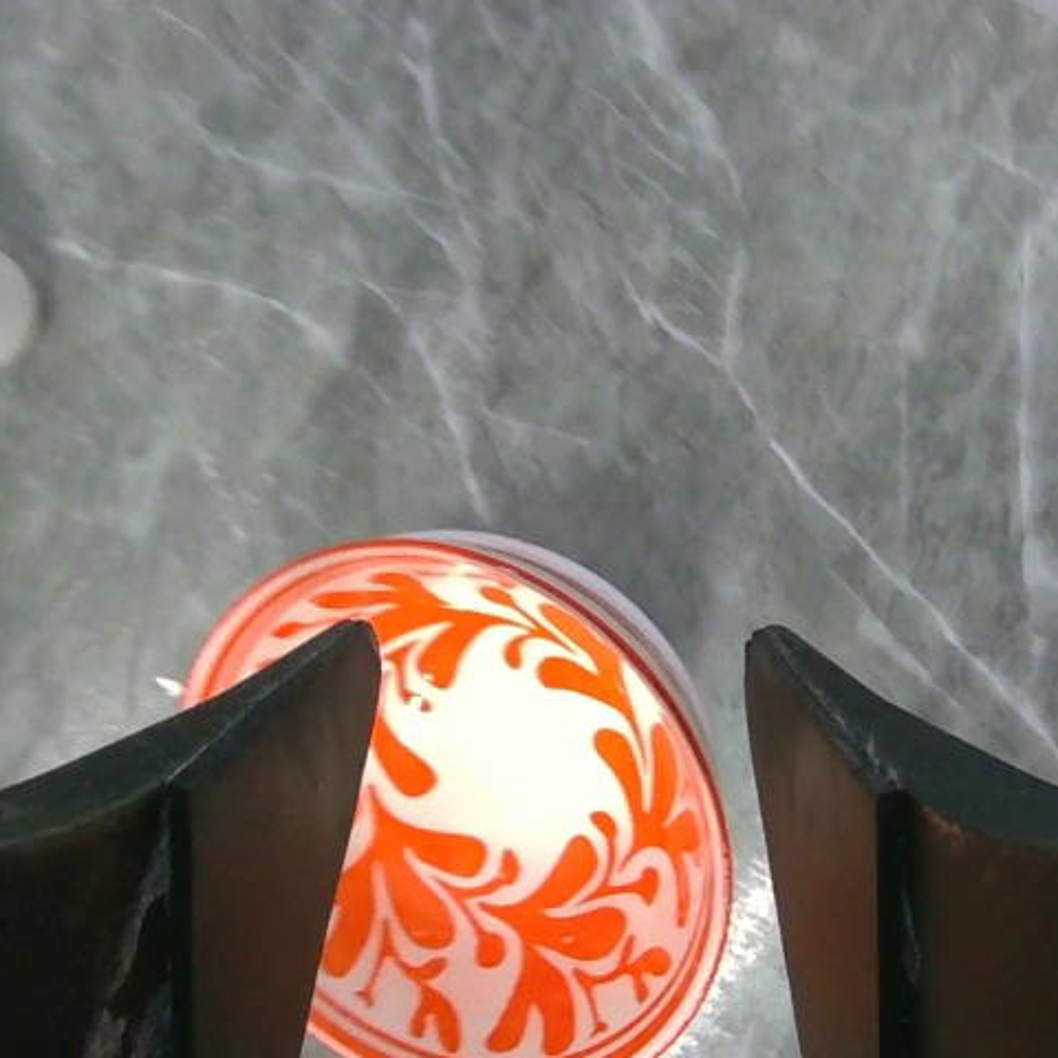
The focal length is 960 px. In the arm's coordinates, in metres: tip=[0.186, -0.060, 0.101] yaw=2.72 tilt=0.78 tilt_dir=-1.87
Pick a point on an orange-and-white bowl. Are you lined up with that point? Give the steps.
Orange-and-white bowl: pixel (530, 902)
Going straight down, the gripper lands at: (582, 615)
Offset right in the picture ≈ -0.018 m
Offset up in the picture ≈ -0.075 m
Picture right, in the arm's axes = (cos(yaw), sin(yaw)) = (cos(2.72), sin(2.72)) = (-0.912, 0.409)
Picture up, in the arm's axes = (-sin(yaw), cos(yaw)) = (-0.409, -0.912)
Move = offset right · picture right + offset up · picture up = -0.018 · (-0.912, 0.409) + (-0.075) · (-0.409, -0.912) = (0.047, 0.061) m
New position = tip + move = (0.186, -0.060) + (0.047, 0.061) = (0.233, 0.001) m
Distance to move = √(0.047² + 0.061²) = 0.077 m
Lined up (within 0.02 m)? 0.077 ≥ 0.02, so no
